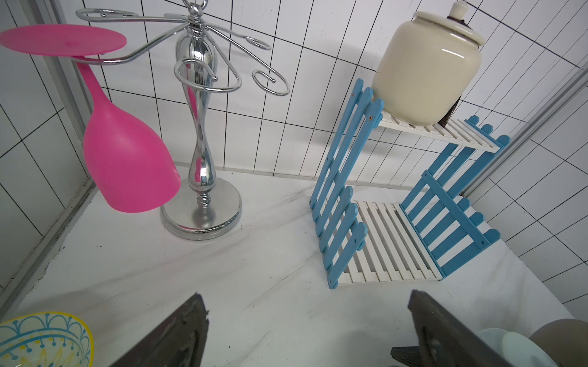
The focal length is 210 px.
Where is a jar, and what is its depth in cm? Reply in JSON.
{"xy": [429, 64], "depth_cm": 25.8}
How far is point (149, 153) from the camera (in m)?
0.237
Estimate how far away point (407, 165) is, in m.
0.689
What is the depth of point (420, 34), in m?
0.255
